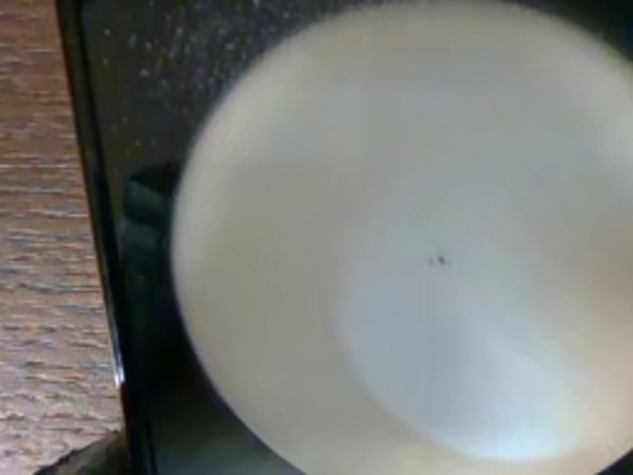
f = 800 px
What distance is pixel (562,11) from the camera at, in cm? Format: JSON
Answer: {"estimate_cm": 7.0}
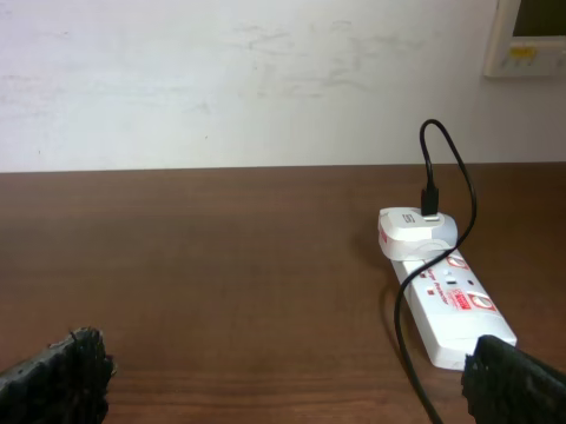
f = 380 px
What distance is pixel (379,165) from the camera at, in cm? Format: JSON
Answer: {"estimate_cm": 63.1}
